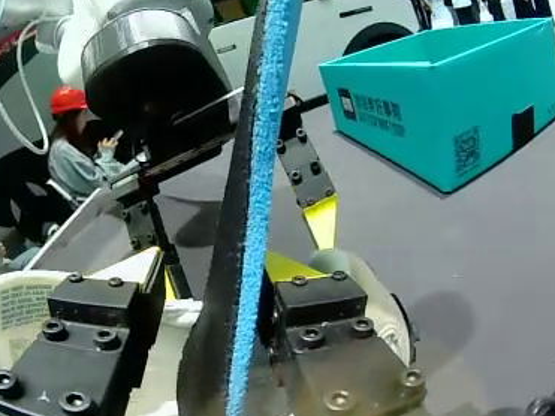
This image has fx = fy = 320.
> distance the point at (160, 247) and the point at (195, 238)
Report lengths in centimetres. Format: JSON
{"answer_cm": 23.4}
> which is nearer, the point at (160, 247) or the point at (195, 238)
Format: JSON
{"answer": "point at (160, 247)"}
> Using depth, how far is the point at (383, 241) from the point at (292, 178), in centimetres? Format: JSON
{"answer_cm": 16.9}
